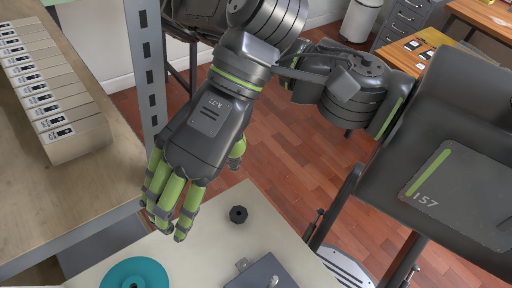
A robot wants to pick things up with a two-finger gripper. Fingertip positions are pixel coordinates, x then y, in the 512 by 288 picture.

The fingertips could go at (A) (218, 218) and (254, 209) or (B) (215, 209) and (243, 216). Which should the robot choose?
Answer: A

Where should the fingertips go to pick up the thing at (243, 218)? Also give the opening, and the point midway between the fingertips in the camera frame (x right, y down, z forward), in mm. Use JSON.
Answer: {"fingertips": [[223, 214], [251, 220]], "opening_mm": 58, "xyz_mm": [-37, 148, 674]}

